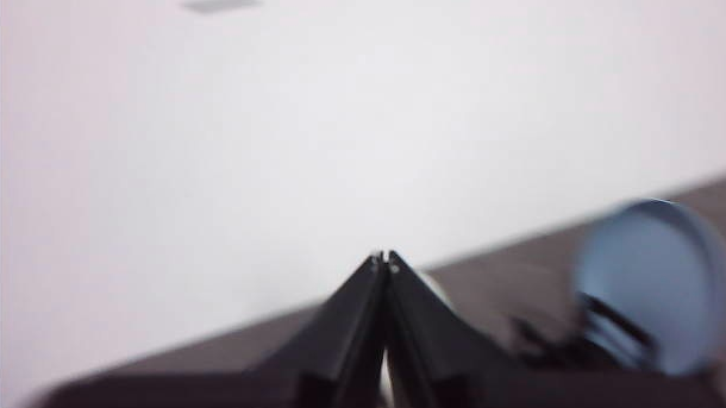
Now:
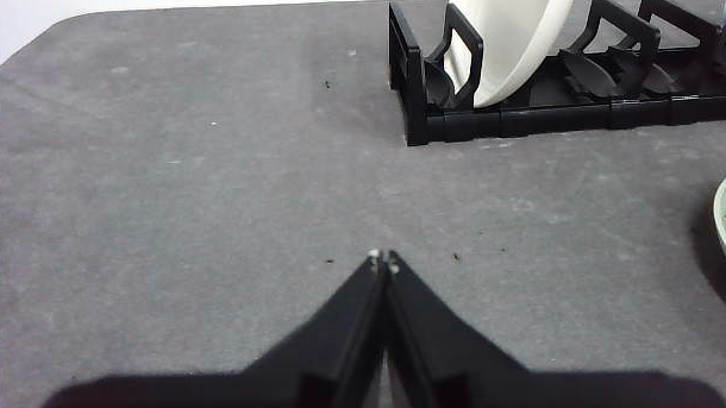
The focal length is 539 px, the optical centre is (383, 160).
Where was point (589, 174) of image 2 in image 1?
out of view
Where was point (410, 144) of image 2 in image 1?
out of view
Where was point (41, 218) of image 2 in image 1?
out of view
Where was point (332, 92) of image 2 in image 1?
out of view
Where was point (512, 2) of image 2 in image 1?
hidden
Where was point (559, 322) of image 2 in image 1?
out of view
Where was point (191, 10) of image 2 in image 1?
[127, 364]
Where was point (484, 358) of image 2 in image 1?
on the gripper
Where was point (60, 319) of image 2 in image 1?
out of view
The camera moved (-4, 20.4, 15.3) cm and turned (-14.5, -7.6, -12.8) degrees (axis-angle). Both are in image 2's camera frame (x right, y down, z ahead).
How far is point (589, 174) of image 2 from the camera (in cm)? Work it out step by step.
Match in image 1: out of view, so can't triangulate
Estimated depth ≈ 37.6 cm
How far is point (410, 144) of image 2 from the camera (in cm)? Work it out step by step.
Match in image 1: out of view, so can't triangulate
Estimated depth ≈ 41.3 cm
